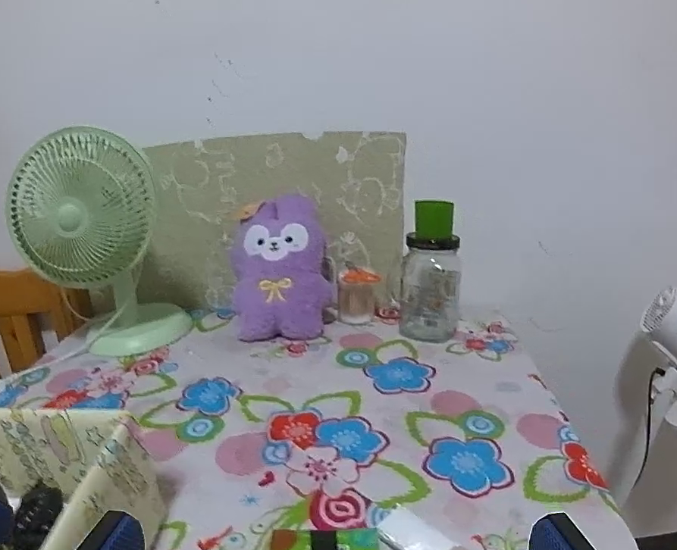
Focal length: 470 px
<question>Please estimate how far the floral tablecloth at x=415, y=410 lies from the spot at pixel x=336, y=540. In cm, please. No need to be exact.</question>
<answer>~21 centimetres</answer>
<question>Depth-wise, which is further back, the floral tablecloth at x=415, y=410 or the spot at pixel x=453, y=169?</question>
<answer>the spot at pixel x=453, y=169</answer>
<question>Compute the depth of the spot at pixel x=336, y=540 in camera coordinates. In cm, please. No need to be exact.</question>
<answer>~26 centimetres</answer>
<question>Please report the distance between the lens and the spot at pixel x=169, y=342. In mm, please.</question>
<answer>~644 millimetres</answer>
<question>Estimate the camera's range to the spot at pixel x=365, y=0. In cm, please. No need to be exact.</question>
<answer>~64 centimetres</answer>
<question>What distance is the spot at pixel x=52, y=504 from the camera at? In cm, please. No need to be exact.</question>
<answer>~25 centimetres</answer>
